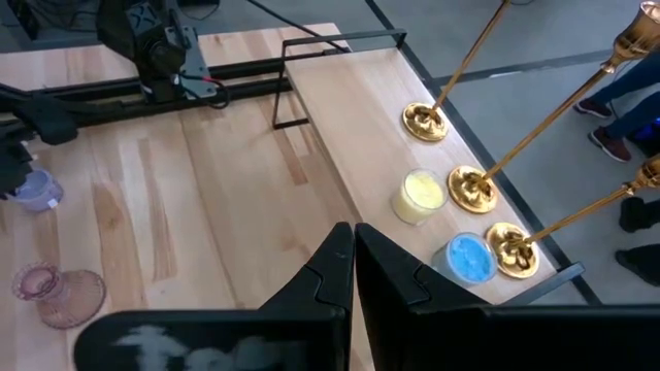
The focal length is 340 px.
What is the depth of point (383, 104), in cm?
47.5
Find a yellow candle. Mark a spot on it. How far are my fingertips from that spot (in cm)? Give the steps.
Where the fingertips would meet: at (360, 240), depth ≈ 10.9 cm
Yellow candle: at (418, 200), depth ≈ 35.7 cm
Forward = object depth − fingertip depth = 35.7 − 10.9 = 24.8 cm
Right of the fingertips ≈ 8.5 cm
Down from the fingertips ≈ -0.1 cm
Total distance = √(forward² + right² + down²) = √(24.8² + 8.5² + (-0.1)²) = 26.2 cm
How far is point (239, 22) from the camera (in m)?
2.018
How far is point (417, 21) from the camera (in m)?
2.460
